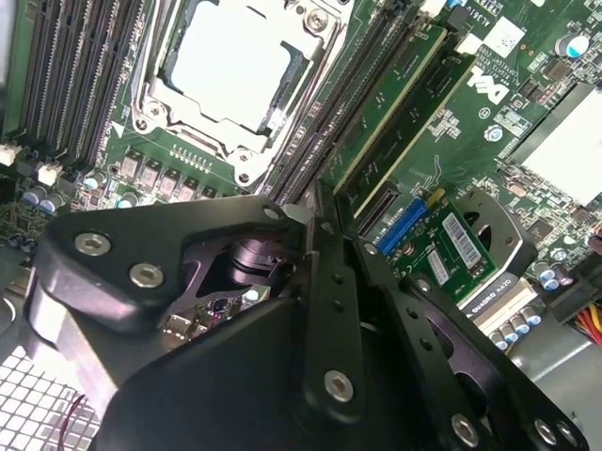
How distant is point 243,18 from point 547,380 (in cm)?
25.5

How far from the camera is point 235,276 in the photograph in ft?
0.376

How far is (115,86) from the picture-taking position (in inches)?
6.78

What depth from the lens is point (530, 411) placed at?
0.084 metres

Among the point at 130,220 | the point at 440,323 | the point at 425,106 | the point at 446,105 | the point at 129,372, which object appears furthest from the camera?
the point at 446,105

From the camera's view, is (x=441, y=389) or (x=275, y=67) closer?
(x=441, y=389)

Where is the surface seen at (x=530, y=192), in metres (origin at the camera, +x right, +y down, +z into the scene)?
(0.120, -0.016, 0.192)

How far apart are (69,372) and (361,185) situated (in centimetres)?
13.4

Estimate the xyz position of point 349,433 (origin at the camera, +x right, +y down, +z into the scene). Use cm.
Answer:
(0.8, 3.5, 6.2)

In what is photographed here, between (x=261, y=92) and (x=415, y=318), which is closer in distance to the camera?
(x=415, y=318)

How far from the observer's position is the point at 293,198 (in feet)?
0.653

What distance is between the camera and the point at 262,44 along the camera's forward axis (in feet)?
0.508

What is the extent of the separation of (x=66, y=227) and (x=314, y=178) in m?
0.130

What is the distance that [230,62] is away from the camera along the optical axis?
0.521 ft

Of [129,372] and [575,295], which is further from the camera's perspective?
[575,295]

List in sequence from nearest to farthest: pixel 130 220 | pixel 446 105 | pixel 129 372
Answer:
pixel 129 372 → pixel 130 220 → pixel 446 105

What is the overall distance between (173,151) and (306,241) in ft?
0.335

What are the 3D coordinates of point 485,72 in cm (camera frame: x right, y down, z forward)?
(8.2, -6.6, 16.3)

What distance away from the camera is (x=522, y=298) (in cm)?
21.1

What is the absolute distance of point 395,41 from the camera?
0.512ft

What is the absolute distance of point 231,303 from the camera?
23.7cm

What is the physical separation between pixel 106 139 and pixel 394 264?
16.0cm

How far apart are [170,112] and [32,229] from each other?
123 millimetres
